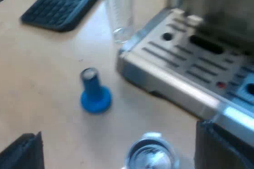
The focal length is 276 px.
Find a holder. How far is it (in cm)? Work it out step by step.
Location: (151, 163)
Opposite edges: (126, 159), (179, 159)
Size in the image = 179 − 126 = 53 px
Physical size ≈ 5.9 cm
Depth = focal length × physical size ÷ size in the image = 276 × 5.9 ÷ 53 = 30.7 cm
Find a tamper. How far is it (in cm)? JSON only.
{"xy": [94, 91], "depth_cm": 40.5}
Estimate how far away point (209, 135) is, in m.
0.098
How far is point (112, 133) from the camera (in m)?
0.409
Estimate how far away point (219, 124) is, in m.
0.364
